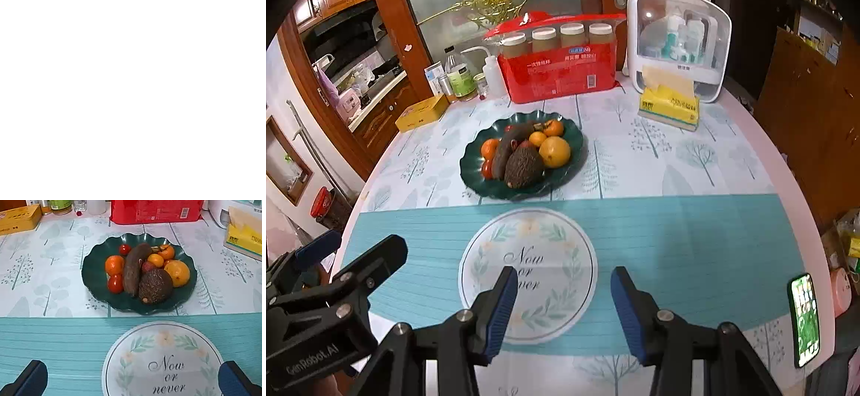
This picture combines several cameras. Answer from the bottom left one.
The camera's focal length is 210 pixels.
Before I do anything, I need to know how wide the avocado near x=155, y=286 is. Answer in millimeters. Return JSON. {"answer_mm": 62}
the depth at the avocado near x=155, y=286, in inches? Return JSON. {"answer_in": 13.9}
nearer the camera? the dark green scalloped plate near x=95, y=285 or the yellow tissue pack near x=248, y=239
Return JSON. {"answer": "dark green scalloped plate"}
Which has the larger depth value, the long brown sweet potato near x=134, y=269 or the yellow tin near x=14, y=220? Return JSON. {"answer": "yellow tin"}
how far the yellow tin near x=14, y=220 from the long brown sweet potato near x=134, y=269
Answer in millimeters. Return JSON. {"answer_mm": 455}
